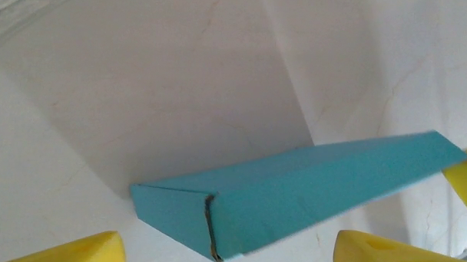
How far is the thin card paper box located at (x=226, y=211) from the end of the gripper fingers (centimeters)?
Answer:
3 cm
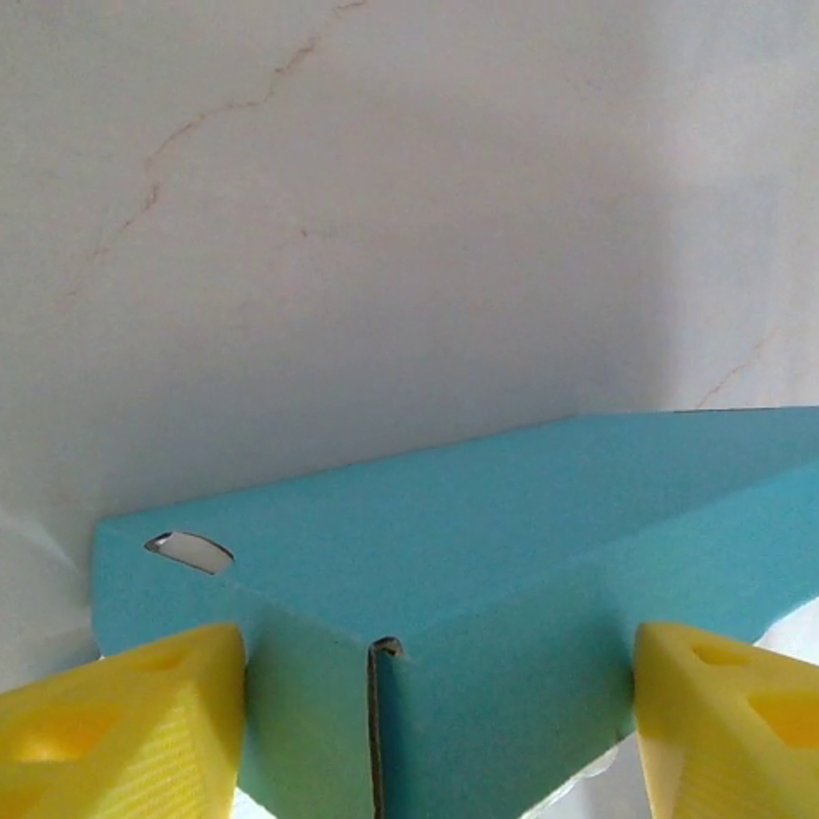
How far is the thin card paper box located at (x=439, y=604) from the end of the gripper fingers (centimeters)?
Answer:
1 cm
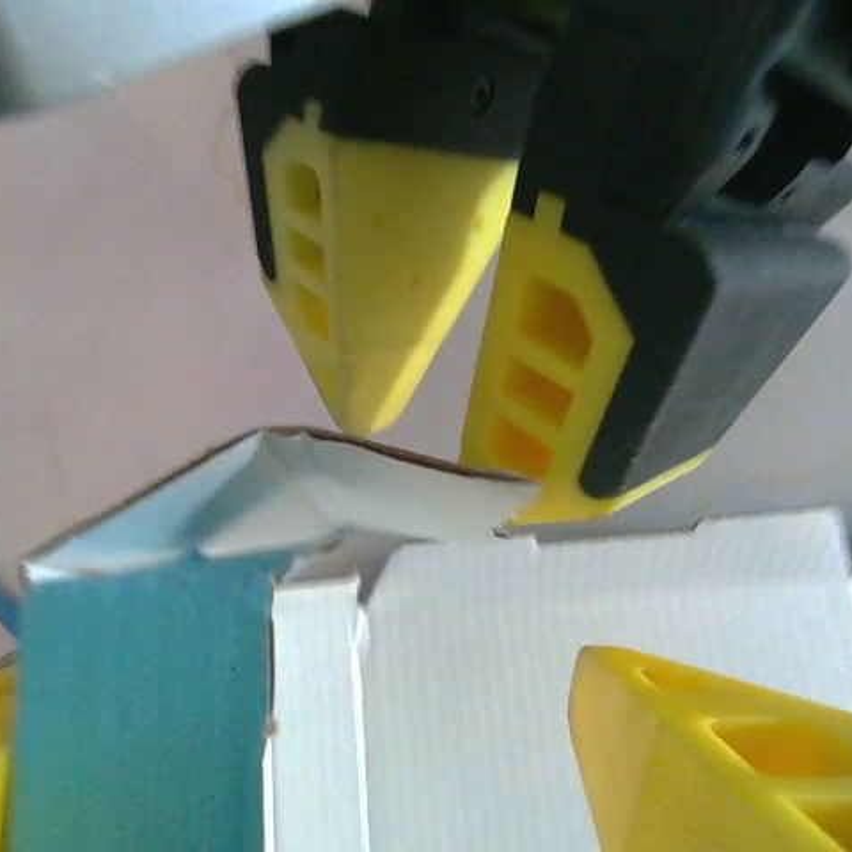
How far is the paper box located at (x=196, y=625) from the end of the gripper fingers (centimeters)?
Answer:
4 cm
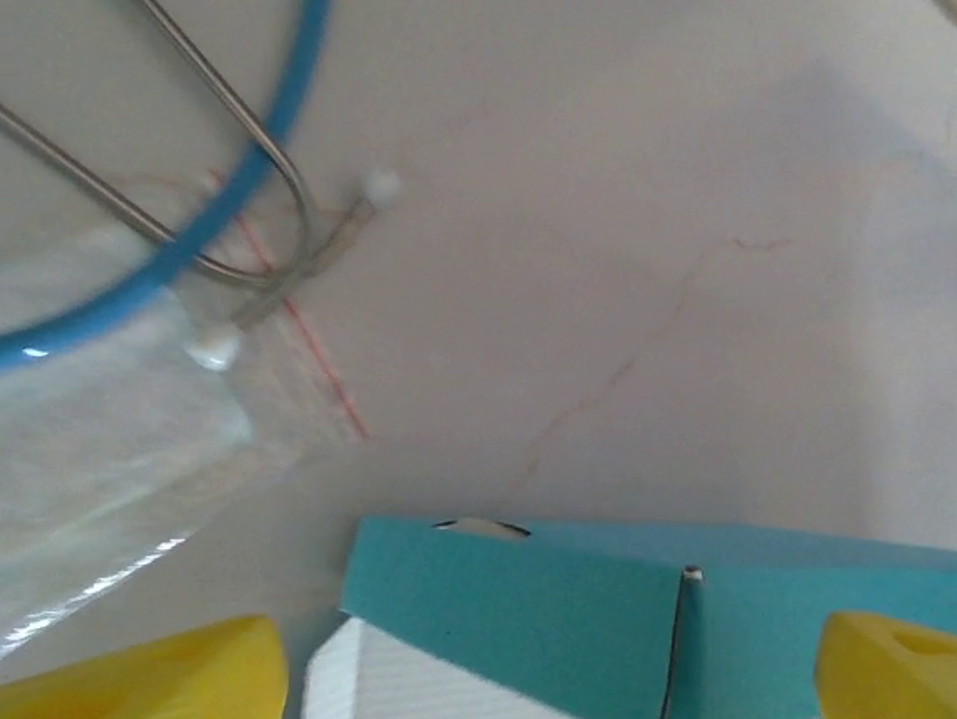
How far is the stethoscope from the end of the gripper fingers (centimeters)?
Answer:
15 cm
